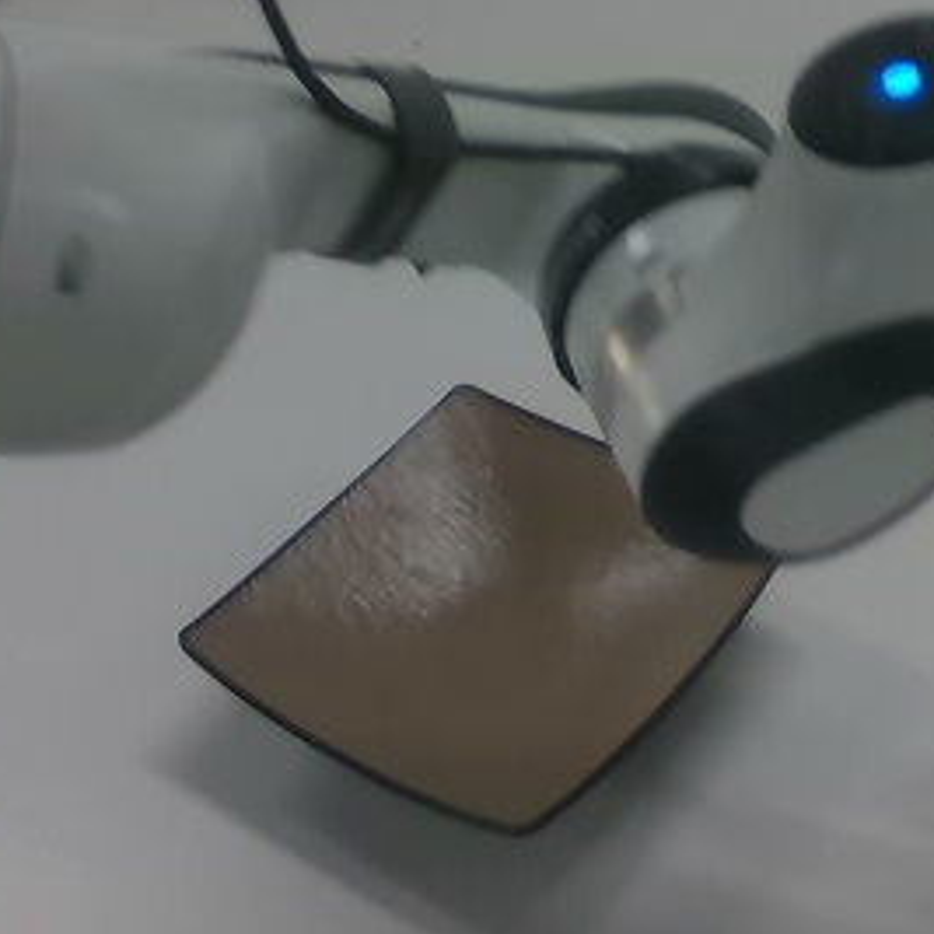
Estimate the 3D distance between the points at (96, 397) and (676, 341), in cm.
18.5
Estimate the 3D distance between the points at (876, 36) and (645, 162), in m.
0.095
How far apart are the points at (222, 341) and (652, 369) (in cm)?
14.5
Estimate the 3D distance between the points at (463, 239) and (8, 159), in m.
0.221
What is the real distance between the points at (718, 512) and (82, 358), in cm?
20.5
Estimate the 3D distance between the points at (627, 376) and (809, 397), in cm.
5.9
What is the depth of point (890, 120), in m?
0.595
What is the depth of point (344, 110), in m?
0.637
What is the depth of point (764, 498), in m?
0.617
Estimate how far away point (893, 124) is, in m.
0.594
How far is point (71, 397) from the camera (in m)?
0.515
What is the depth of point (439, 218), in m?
0.679
